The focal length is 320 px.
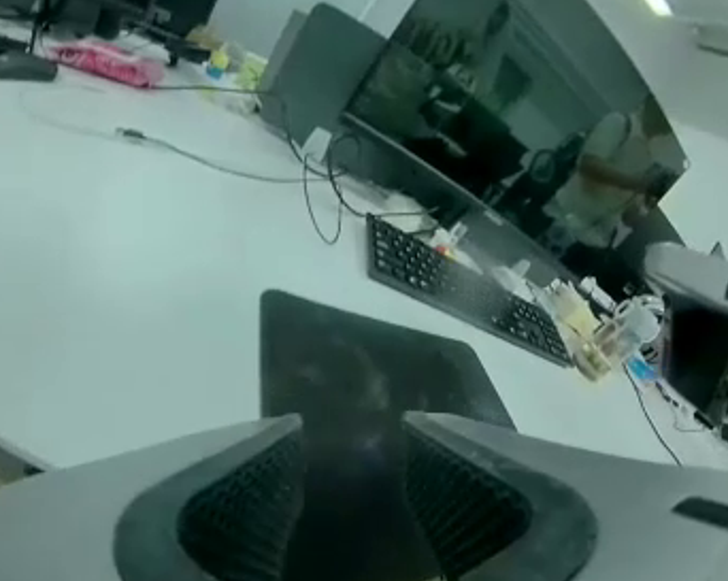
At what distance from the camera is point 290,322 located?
236 mm

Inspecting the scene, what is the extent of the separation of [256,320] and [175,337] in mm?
60

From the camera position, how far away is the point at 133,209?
8.52 inches

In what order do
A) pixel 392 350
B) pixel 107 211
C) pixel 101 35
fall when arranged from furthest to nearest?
pixel 101 35 → pixel 392 350 → pixel 107 211

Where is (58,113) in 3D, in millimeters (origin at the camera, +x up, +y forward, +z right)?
(183, 228, -324)

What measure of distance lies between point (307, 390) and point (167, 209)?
191mm

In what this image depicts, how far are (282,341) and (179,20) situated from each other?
2.745 ft

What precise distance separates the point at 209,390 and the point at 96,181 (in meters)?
0.205

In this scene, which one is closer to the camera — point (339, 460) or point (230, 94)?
point (339, 460)

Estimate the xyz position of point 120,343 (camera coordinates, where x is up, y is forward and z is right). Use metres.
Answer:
(-0.032, 0.149, -0.133)

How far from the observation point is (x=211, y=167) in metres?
0.329

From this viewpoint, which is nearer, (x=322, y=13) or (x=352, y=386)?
(x=352, y=386)

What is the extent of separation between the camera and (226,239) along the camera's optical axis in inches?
10.27

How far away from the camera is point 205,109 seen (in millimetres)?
440

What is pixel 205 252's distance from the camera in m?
0.236

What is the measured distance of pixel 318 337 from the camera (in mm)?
241

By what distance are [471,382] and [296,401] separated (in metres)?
0.197

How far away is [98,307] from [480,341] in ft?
1.275

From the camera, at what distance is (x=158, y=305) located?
0.591ft

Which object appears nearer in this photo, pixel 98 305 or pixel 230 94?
pixel 98 305

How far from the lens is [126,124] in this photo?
11.32 inches

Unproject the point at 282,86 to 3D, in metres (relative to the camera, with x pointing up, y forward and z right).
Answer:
(0.350, 0.477, -0.138)

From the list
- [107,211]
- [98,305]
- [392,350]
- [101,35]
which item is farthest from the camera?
[101,35]
